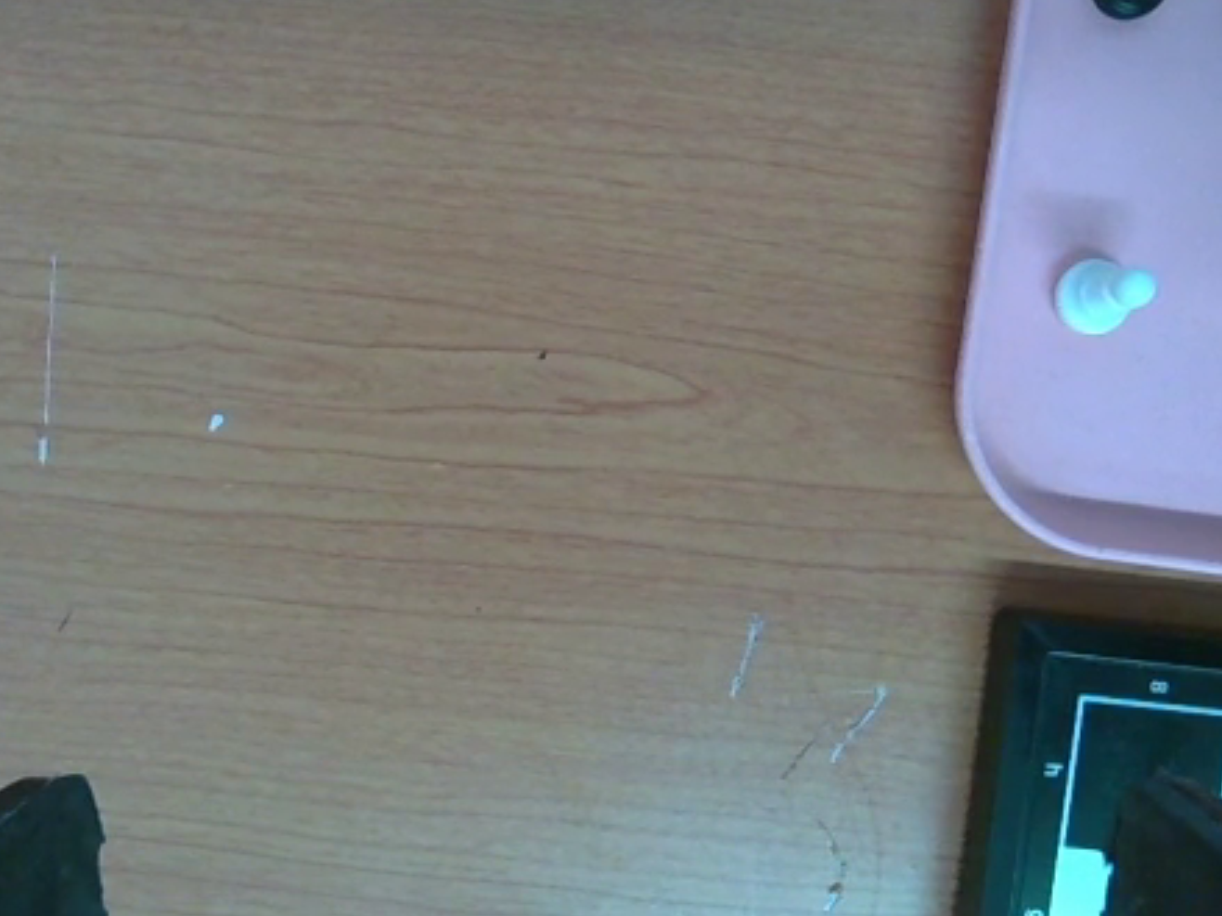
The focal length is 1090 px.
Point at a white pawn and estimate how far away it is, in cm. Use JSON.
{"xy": [1098, 293], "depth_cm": 22.7}
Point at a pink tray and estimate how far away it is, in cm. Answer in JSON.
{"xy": [1198, 140], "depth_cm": 23.2}
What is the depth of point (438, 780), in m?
0.246
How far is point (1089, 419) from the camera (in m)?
0.236
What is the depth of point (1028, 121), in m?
0.233
